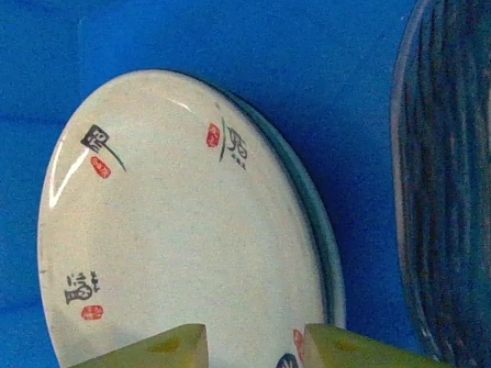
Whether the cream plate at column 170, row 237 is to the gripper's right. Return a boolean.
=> False
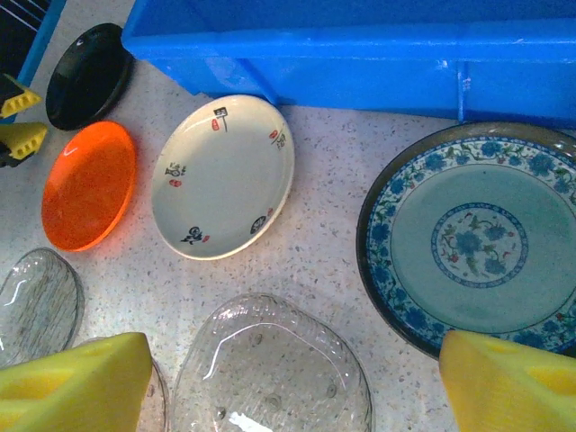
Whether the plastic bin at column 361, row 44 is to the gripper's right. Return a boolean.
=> True
